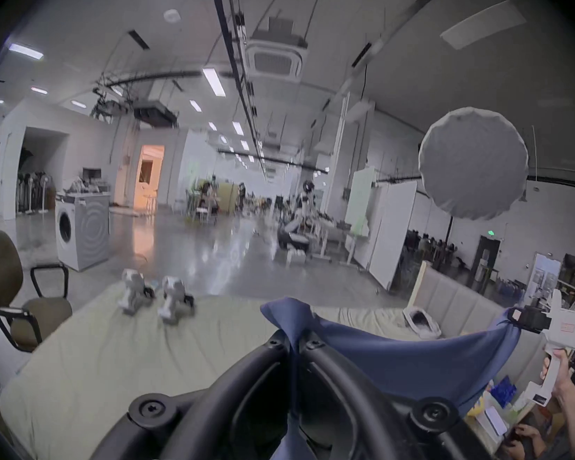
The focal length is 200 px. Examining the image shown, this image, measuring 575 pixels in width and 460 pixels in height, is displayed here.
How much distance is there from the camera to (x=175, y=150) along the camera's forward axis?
232.59 inches

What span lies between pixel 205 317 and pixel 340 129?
21.826 ft

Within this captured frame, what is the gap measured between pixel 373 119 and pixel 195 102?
21.215 feet

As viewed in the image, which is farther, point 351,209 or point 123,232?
point 351,209

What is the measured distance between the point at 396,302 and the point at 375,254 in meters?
1.178

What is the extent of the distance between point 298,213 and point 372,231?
5.416ft

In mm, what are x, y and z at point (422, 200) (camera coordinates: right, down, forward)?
(5666, -1347, 7114)

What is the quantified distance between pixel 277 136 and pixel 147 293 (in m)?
7.686

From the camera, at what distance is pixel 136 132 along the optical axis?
5.358 m

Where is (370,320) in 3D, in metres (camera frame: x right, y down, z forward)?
(0.506, 0.546, 1.062)

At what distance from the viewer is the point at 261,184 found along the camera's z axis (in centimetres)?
737.0

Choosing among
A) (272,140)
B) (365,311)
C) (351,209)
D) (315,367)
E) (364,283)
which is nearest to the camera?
(315,367)

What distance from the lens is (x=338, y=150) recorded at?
5.858 metres

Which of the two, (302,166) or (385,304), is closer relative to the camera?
(385,304)

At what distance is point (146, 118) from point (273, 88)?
448.4cm

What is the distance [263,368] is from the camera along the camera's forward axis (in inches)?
2.67

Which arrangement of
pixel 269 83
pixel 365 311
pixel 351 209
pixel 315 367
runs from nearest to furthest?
pixel 315 367, pixel 365 311, pixel 351 209, pixel 269 83

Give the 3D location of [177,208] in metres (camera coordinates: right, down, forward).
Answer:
(-3.766, -0.794, 6.192)

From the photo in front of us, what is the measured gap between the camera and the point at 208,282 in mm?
2230

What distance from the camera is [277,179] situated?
741.3 cm

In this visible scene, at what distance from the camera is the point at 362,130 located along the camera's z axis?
5757mm

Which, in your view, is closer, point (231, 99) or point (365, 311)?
point (365, 311)

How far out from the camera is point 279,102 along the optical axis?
22.409ft
